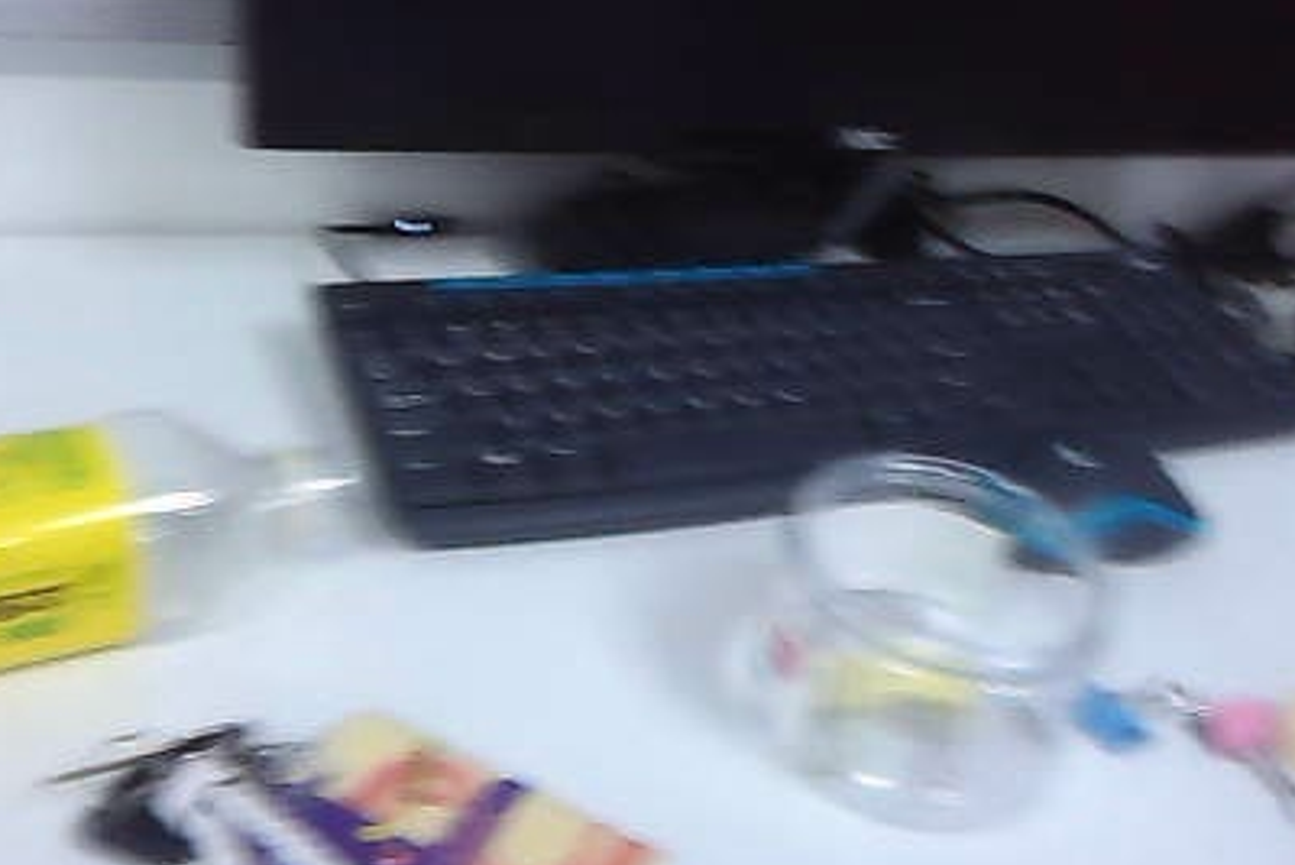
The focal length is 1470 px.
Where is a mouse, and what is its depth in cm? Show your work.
Location: (1112, 484)
Opposite edges: (1042, 434), (1176, 546)
Span in the image = sqrt((1176 - 1042)**2 + (546 - 434)**2) = 175 px
Physical span ~ 6.5 cm
Depth = focal length * physical span / span in the image = 1470 * 6.5 / 175 = 54.6 cm
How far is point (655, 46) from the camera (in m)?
0.614
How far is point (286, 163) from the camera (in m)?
0.680
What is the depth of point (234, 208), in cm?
68.2
